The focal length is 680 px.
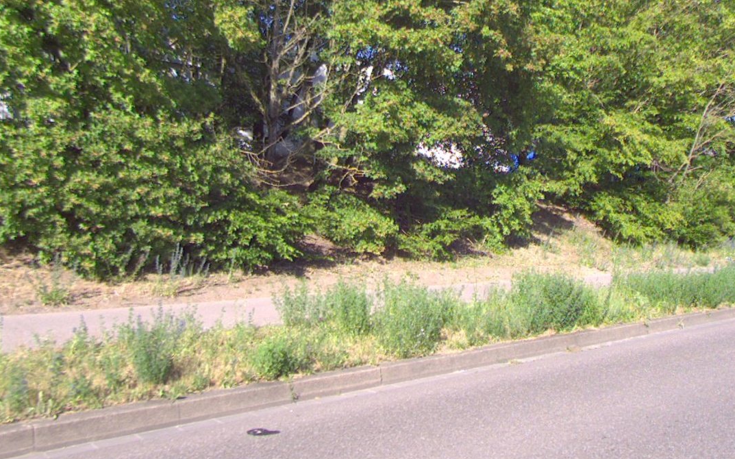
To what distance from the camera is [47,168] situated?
8808 millimetres

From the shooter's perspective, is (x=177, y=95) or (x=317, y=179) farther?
(x=317, y=179)

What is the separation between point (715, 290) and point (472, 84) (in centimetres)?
783

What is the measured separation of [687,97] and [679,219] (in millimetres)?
5366

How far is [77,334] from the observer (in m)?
6.73

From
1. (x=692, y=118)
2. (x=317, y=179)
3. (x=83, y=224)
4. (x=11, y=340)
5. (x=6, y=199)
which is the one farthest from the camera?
(x=692, y=118)

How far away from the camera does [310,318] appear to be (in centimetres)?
751

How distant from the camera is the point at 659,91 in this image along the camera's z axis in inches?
880

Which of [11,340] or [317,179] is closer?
[11,340]

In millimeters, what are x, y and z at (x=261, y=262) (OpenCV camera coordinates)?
(-1806, 536, 11623)

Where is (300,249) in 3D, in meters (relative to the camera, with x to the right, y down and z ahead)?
(-1.13, 0.31, 11.43)

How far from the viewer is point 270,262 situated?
11.5 meters

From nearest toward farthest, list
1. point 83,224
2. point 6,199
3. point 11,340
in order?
point 11,340 < point 6,199 < point 83,224

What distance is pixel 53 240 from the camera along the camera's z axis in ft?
30.2

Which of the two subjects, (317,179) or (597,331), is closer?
(597,331)

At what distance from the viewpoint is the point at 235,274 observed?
35.8ft

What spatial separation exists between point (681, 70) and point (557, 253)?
26.3 feet

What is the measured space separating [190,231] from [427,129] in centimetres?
478

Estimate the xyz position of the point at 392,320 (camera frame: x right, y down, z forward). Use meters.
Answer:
(0.27, 0.97, 7.57)

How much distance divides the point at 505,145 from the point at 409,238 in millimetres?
4240

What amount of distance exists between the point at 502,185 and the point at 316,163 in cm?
440

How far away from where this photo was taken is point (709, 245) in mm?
21348

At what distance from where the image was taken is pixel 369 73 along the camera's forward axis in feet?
44.1
